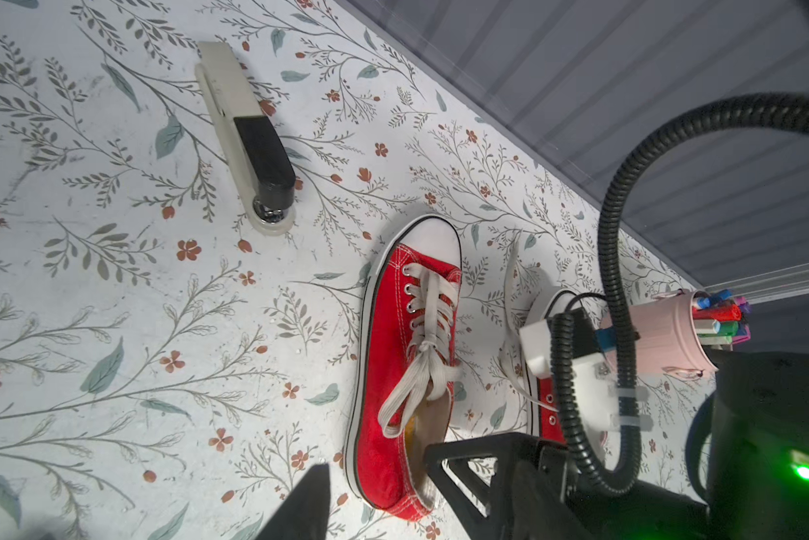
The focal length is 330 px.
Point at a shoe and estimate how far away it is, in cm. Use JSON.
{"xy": [407, 373], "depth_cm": 24.6}
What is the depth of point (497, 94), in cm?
46.9
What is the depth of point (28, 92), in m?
0.232
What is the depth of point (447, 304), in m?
0.294
